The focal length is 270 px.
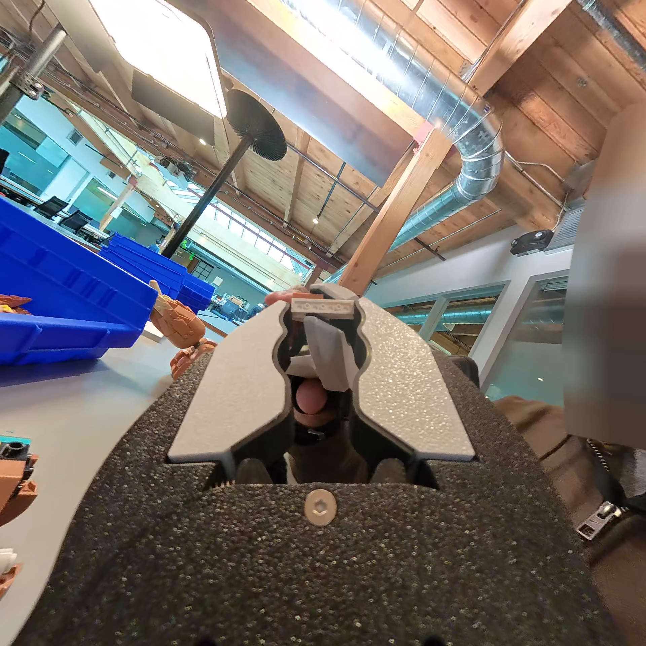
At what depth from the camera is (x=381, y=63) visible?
1.601 metres

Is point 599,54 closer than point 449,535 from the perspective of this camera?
No

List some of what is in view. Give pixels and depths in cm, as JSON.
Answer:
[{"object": "grey table", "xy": [70, 419], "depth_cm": 20.6}, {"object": "small light-grey studded plate", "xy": [323, 307], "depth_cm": 13.2}]

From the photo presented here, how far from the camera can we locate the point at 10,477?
0.088m

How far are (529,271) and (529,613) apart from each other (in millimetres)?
2832

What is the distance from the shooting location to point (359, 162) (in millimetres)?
2164

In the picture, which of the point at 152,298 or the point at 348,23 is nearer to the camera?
the point at 152,298

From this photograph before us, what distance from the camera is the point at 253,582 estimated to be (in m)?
0.041

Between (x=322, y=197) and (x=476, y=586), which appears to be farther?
(x=322, y=197)

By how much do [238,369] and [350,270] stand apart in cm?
185.4

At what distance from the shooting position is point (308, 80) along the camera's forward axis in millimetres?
2066

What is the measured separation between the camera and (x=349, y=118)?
213.7 cm

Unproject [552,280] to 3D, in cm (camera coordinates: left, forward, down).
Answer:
(-175.8, 207.5, -32.3)

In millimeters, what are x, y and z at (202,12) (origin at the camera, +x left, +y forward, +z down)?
(859, 1925, -2202)

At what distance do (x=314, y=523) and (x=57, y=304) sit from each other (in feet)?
1.395

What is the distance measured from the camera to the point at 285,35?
201.3cm

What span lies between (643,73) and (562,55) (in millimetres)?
463

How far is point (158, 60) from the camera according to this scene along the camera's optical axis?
0.615 meters
